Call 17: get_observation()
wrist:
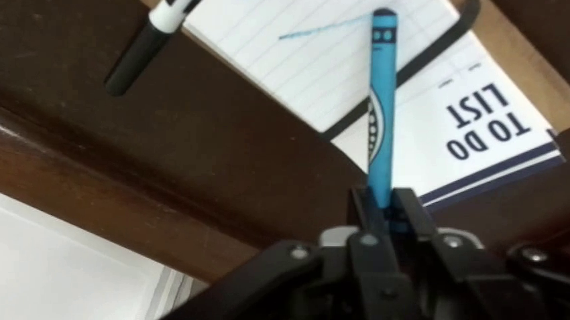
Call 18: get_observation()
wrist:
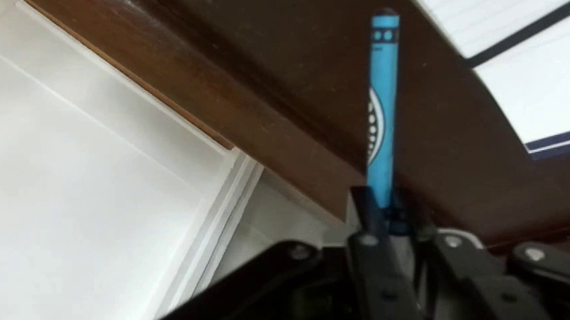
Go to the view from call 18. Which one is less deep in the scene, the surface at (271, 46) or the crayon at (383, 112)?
The crayon at (383, 112)

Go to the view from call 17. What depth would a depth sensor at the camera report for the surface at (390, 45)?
6.3 inches

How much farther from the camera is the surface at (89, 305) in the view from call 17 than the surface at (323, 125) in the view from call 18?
38.5 inches

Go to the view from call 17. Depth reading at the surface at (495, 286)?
4.0 inches

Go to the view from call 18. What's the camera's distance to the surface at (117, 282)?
49.8 inches

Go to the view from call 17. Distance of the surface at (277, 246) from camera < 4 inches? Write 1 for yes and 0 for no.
0

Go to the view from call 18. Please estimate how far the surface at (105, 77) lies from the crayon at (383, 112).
56.6 inches

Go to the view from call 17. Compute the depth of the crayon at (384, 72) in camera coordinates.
6.4 inches

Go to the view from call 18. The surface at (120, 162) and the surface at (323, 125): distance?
46.8 inches

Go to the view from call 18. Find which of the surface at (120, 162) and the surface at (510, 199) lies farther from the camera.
The surface at (120, 162)

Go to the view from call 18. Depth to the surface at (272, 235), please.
58.3 inches

